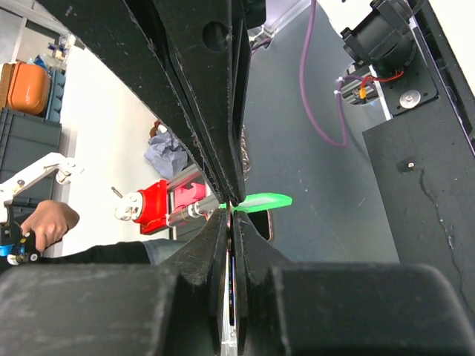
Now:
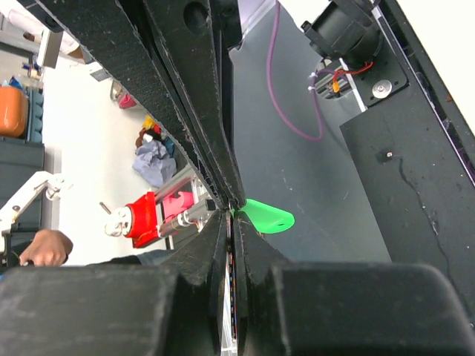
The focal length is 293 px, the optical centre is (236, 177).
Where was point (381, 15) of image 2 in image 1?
[416, 25]
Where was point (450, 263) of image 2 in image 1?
[463, 279]
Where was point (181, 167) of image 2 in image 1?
[191, 163]
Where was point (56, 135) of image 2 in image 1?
[74, 118]
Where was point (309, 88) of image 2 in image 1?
[335, 92]
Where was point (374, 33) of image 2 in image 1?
[408, 43]
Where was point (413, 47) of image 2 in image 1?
[446, 60]
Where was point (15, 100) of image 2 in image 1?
[38, 78]
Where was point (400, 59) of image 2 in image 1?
[432, 71]
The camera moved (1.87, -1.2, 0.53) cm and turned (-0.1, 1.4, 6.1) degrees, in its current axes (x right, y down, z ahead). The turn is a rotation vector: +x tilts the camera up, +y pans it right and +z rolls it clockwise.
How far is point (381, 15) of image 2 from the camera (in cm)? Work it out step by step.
In image 1: (416, 25)
Lens distortion: small
Corrected for the turn = (416, 25) rotated by (0.1, -1.4, -6.1) degrees = (390, 9)
Shift in x = 390 - 381 = 9 px, too small to triangulate
Estimated depth ≈ 48.0 cm
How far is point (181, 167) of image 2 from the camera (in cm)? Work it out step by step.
In image 1: (191, 163)
Lens distortion: small
Corrected for the turn = (191, 163) rotated by (0.1, -1.4, -6.1) degrees = (182, 168)
Shift in x = 182 - 181 = 1 px, too small to triangulate
Estimated depth ≈ 242.0 cm
